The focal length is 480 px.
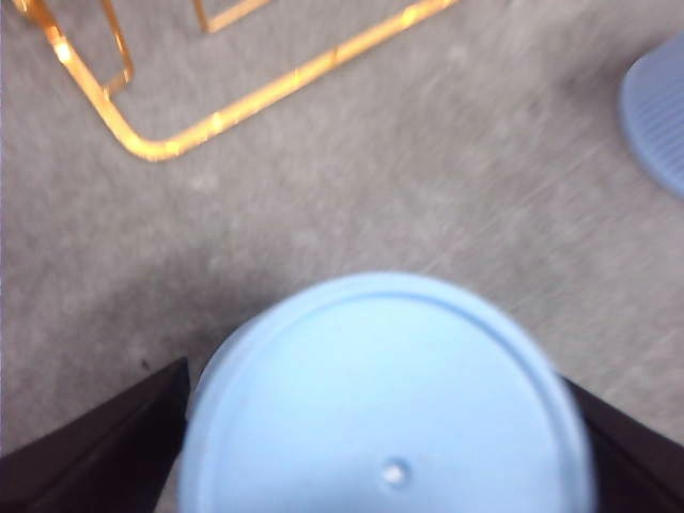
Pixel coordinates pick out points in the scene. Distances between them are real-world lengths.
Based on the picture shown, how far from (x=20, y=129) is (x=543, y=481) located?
20.3cm

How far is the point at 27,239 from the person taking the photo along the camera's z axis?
0.561ft

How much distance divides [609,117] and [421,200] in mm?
104

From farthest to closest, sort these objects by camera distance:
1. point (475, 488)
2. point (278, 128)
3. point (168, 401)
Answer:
point (278, 128) → point (168, 401) → point (475, 488)

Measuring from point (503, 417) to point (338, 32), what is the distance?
0.19 m

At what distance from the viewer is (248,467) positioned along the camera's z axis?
0.07m

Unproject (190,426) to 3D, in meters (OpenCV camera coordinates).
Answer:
(-0.025, 0.026, 0.073)

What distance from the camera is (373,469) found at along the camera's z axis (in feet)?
0.24

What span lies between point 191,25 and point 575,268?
0.19 meters

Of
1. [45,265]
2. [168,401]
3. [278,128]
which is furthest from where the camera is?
[278,128]

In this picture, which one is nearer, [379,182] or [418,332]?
[418,332]

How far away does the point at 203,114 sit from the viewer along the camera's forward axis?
0.635ft

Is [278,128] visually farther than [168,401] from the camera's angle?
Yes

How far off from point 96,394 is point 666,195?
0.804 ft

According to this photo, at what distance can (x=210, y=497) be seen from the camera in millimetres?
69

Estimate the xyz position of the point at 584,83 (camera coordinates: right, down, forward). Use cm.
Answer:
(10.7, -8.1, 23.0)

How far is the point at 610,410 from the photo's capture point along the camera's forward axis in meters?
0.10

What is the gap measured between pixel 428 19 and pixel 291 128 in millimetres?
86

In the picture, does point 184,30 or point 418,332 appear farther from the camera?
point 184,30

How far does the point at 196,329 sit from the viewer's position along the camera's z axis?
172mm

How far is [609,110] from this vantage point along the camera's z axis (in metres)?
0.23

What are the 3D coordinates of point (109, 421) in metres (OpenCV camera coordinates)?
(-0.046, 0.031, 0.091)

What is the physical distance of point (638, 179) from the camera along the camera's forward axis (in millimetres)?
221
